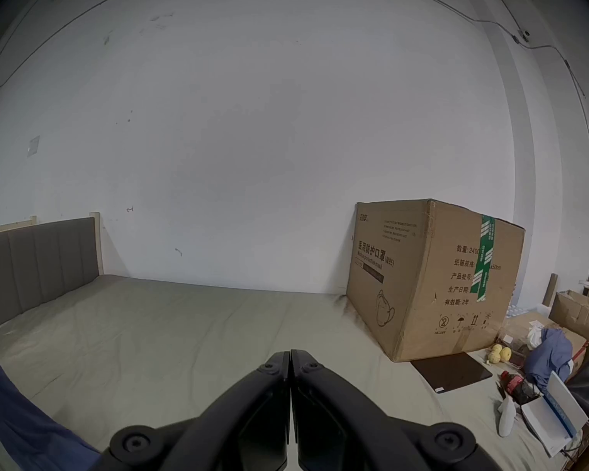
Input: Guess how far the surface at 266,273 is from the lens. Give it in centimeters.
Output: 111.2
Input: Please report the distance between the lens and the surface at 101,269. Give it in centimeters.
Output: 100.8
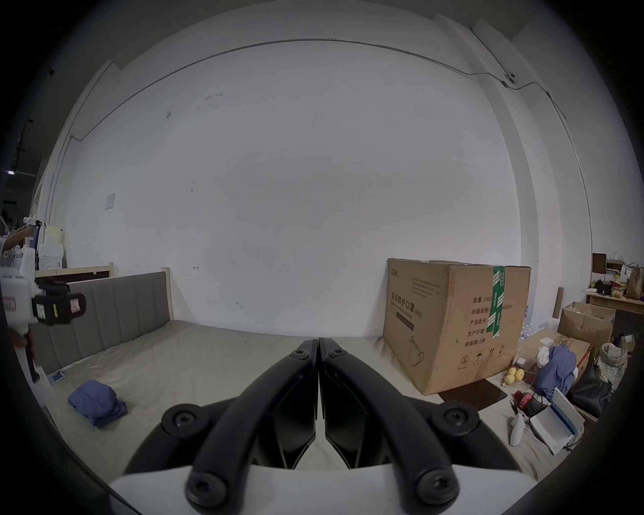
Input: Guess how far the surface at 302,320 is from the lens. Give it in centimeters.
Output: 111.8
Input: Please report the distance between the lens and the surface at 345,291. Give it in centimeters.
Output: 111.7
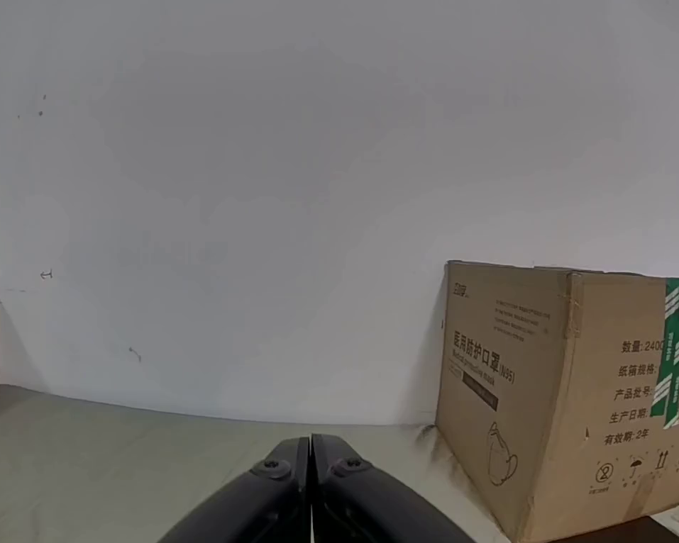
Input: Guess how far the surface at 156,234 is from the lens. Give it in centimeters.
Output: 108.6
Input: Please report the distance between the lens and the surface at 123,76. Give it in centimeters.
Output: 105.1
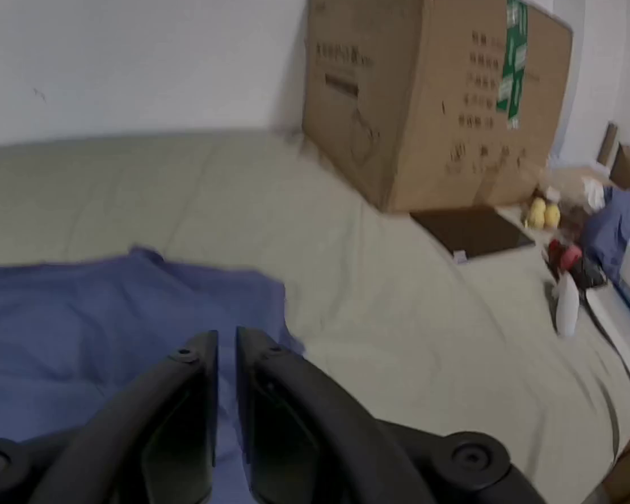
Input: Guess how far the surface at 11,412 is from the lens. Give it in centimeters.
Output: 20.1
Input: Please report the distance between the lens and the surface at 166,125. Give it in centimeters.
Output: 92.1
